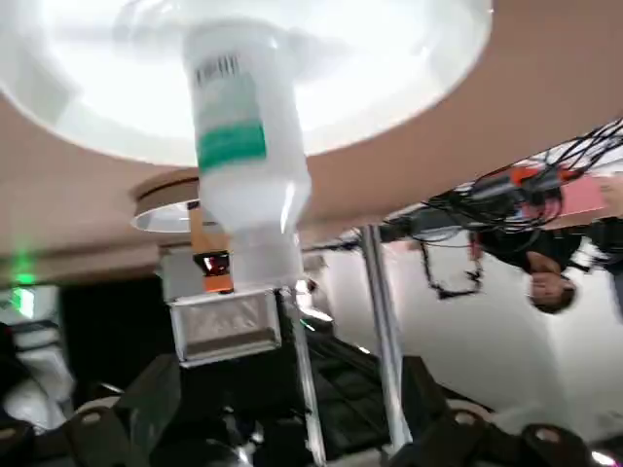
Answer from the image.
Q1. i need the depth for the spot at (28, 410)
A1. 1.114 meters.

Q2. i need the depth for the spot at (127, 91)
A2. 0.166 meters.

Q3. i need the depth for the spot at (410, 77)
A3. 0.186 meters.

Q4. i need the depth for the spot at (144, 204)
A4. 0.351 meters.

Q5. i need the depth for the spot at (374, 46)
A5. 0.167 meters.

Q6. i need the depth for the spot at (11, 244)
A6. 0.501 meters.

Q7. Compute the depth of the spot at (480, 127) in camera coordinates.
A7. Roughly 0.325 meters from the viewpoint.

